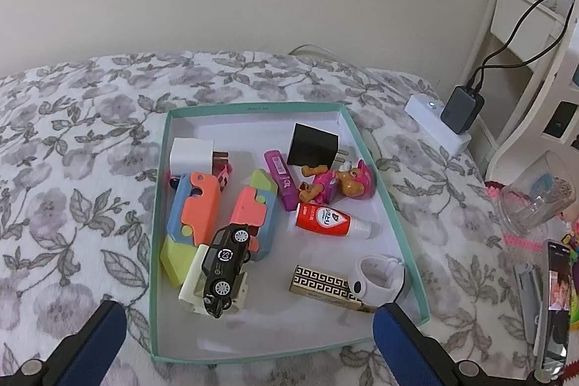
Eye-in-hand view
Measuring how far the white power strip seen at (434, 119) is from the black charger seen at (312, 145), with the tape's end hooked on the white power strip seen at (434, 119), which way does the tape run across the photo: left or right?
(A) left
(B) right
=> (A)
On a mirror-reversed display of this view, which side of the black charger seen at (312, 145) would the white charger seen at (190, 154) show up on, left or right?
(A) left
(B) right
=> (B)
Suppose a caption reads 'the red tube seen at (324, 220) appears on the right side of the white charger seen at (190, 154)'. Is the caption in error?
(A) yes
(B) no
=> (B)
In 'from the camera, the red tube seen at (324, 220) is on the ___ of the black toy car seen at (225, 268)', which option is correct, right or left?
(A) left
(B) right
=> (B)
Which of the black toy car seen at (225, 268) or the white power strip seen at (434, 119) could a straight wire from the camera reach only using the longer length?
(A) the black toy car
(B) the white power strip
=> (B)
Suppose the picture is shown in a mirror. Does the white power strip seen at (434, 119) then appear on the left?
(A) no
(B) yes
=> (B)
